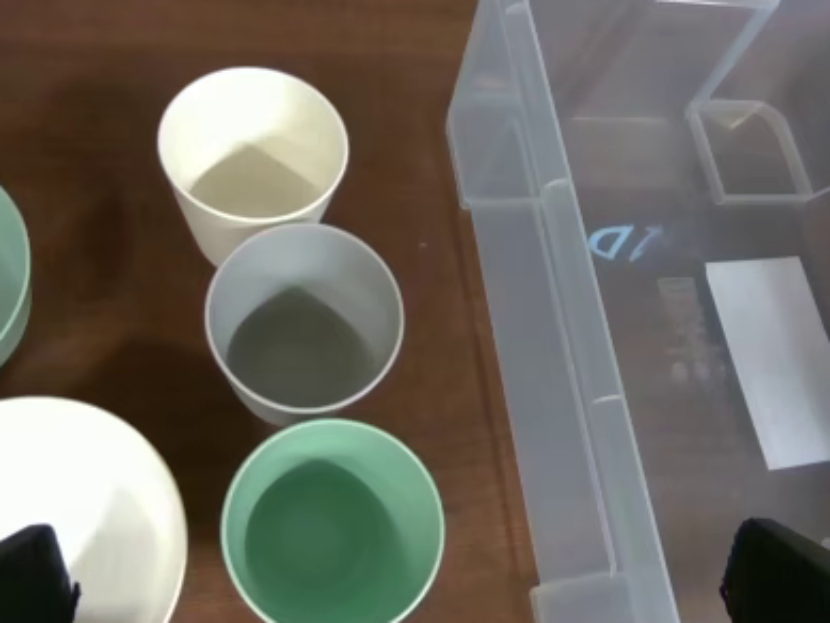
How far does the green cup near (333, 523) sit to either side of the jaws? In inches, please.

left by 1.3

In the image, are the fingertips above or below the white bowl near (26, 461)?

below

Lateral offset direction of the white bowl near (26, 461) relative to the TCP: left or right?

left

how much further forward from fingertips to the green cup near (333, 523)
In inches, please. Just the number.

6.8

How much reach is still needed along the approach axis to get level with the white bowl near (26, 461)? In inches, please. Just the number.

6.3

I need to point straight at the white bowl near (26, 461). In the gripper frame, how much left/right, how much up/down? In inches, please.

left by 6.2; down by 4.3

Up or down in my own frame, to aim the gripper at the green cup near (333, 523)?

down

